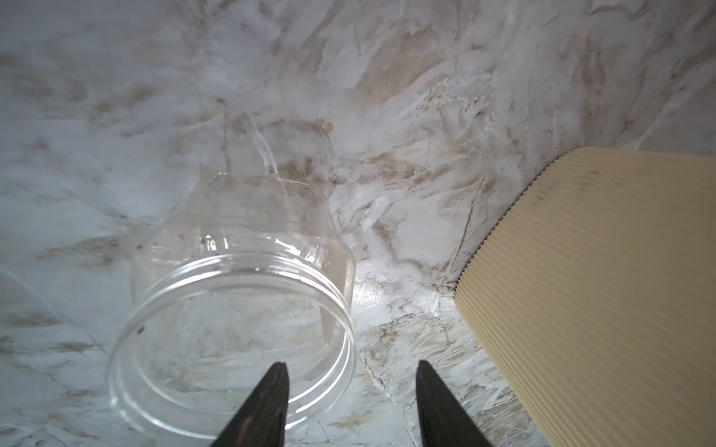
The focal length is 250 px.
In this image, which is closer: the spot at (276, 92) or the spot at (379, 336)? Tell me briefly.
Closer: the spot at (276, 92)
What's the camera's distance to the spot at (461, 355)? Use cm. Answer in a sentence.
I'd estimate 31.7 cm.
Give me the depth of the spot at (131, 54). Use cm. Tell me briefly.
Roughly 12.8 cm from the viewpoint.
